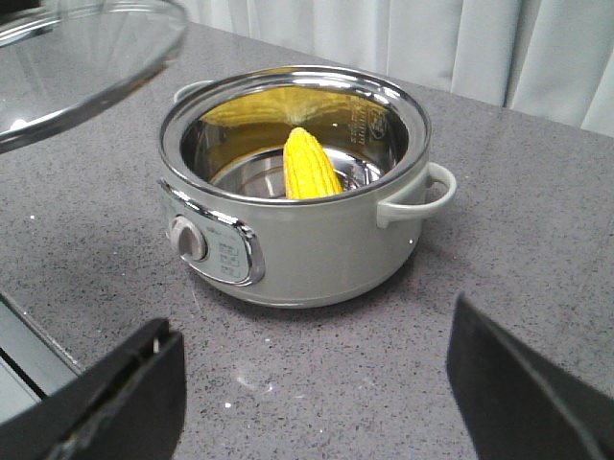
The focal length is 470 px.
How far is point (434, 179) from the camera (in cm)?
38.8
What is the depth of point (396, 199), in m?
0.355
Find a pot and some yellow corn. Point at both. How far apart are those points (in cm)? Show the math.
Pot: pixel (307, 249), depth ≈ 35.5 cm
Yellow corn: pixel (309, 166), depth ≈ 43.7 cm
Offset in the image plane ≈ 7.2 cm
Depth offset = 43.7 - 35.5 = 8.2 cm
Total distance = √(offset in the image plane² + depth offset²) = √(7.2² + 8.2²) = 10.9 cm
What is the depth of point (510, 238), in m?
0.493
